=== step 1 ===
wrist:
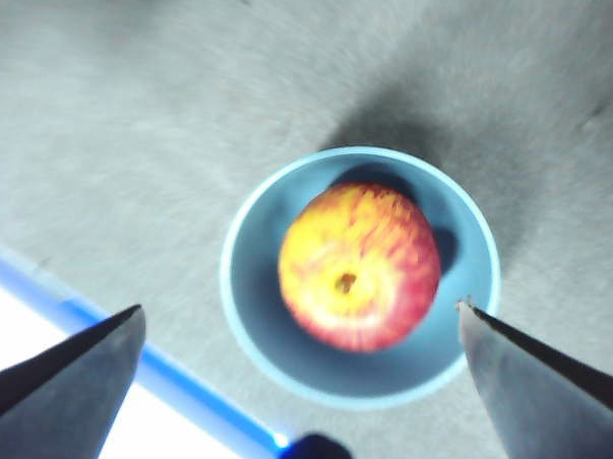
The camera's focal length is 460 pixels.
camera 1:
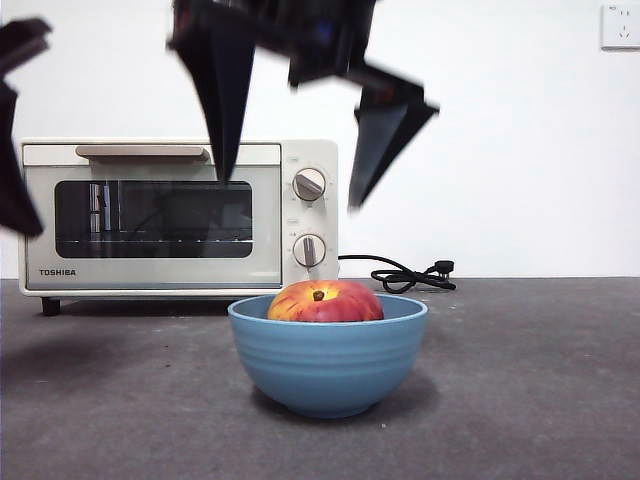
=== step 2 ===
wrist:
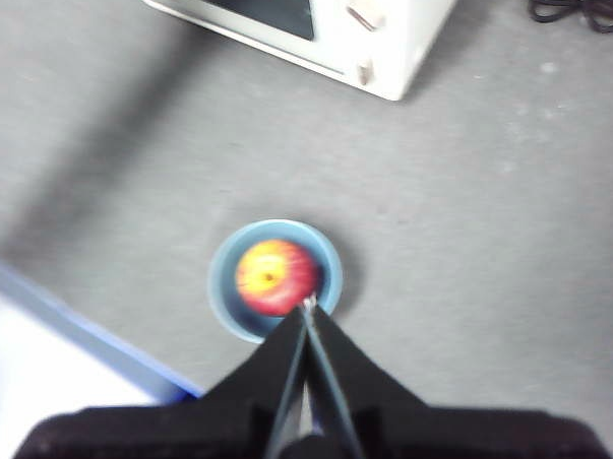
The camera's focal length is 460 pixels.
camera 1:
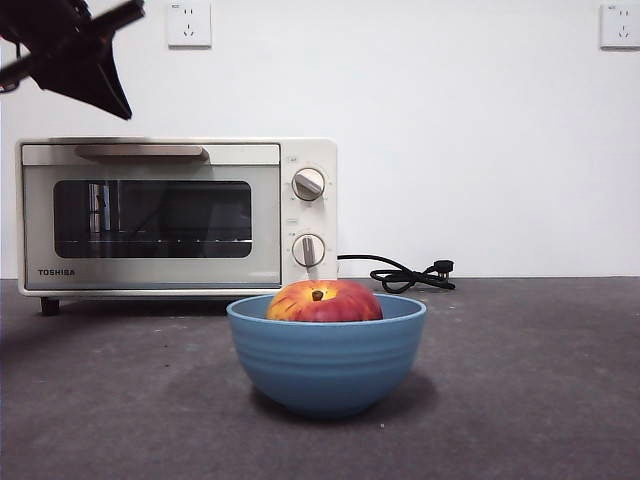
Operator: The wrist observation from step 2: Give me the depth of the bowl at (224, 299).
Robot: roughly 44.1cm
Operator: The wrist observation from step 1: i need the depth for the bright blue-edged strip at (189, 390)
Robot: roughly 29.3cm
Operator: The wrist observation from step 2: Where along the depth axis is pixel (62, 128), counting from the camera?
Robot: roughly 58.5cm
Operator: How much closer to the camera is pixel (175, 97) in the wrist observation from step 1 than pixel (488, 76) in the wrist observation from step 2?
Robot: 29.3cm
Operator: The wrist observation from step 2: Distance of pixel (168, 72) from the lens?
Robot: roughly 59.6cm
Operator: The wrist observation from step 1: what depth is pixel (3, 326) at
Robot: roughly 29.6cm
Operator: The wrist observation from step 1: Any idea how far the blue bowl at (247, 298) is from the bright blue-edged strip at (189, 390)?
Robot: roughly 11.1cm
